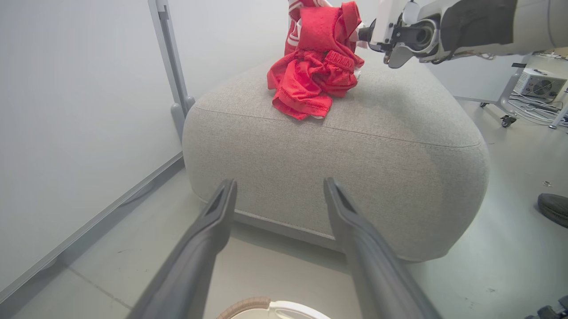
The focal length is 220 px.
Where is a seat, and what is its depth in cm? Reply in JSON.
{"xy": [333, 155], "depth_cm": 34.3}
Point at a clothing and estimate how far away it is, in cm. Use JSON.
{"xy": [310, 75], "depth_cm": 34.4}
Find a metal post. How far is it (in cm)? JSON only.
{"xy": [170, 57], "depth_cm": 65.2}
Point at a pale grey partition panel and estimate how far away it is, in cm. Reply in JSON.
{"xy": [66, 133], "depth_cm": 43.0}
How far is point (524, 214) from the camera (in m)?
0.657
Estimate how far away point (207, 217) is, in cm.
8.6
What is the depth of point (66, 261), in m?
0.506
